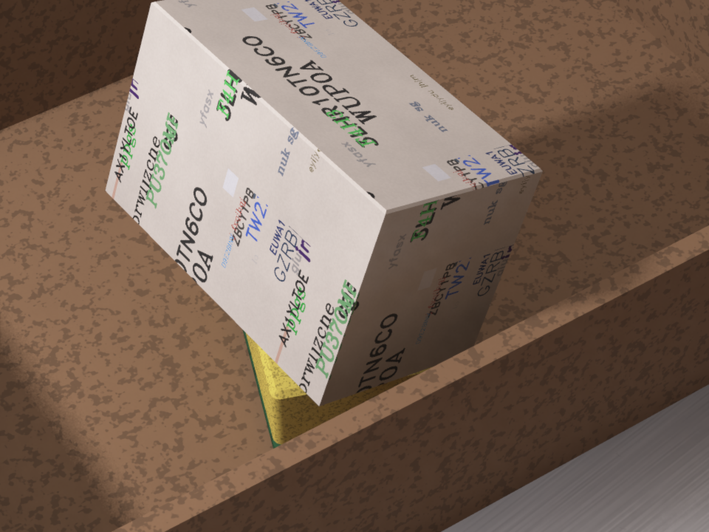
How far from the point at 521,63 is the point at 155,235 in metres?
0.211

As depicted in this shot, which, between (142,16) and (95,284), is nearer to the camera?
(95,284)

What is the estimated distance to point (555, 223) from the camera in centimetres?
74.7

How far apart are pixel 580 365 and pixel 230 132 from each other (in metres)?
0.134

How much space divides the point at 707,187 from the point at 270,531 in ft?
0.828

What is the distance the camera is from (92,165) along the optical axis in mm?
771

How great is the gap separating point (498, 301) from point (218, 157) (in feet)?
0.461

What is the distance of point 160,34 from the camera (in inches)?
25.06

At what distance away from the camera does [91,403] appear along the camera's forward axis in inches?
27.19

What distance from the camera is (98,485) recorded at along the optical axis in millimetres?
666

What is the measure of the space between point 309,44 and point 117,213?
14.4 centimetres

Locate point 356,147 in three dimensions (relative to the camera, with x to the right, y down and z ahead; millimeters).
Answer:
(1, -36, 599)

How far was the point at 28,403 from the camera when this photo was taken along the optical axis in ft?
2.267

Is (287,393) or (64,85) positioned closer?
(287,393)

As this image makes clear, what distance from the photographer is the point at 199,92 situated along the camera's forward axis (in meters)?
0.628

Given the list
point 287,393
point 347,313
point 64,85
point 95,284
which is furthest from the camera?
point 64,85

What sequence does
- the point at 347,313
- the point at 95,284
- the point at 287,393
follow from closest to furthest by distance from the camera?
the point at 347,313 → the point at 287,393 → the point at 95,284

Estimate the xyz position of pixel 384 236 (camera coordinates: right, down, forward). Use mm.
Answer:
(9, -9, 582)

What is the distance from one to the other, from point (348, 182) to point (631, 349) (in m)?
0.125

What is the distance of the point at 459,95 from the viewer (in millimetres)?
796

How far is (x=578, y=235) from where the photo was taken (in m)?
0.743

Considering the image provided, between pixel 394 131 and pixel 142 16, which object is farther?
pixel 142 16

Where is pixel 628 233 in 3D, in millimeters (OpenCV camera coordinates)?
(102, -12, 743)
